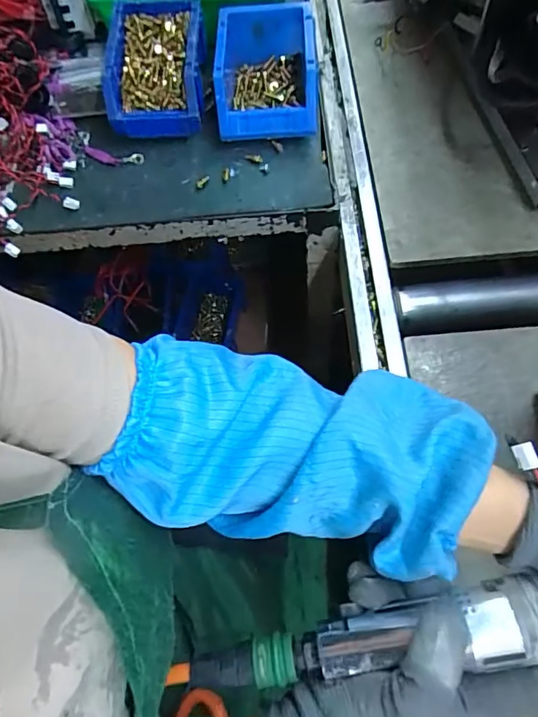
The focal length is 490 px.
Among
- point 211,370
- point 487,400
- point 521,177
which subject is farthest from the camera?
point 521,177

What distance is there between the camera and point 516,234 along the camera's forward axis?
0.49 metres

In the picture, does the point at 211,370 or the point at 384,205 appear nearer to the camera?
the point at 211,370

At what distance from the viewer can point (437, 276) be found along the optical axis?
0.50m

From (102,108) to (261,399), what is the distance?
1.568 feet

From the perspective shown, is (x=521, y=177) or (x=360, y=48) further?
(x=360, y=48)

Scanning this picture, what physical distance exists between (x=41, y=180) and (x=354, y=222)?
350 millimetres

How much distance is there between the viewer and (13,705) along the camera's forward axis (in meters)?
0.21

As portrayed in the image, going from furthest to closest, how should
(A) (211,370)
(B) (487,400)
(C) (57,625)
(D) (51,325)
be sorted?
(B) (487,400) → (A) (211,370) → (D) (51,325) → (C) (57,625)

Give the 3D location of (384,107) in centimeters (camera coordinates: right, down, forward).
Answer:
(14.6, -31.8, 58.7)

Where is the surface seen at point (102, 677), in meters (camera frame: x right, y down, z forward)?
(-0.077, 0.147, 0.242)

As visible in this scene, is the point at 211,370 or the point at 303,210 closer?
the point at 211,370

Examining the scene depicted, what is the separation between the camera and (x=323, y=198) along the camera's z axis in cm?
50.7

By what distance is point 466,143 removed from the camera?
1.779 feet

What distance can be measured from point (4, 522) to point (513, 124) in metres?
0.61

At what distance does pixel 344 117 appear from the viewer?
1.909ft

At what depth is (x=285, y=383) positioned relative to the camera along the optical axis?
1.012 feet

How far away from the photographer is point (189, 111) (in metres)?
0.52

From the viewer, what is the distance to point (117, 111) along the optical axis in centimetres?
52.1

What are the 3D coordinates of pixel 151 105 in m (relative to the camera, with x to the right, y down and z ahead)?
(-0.131, -0.282, 0.521)

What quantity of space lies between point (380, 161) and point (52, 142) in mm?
385

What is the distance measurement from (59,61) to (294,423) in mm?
592

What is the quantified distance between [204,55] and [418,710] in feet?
2.19
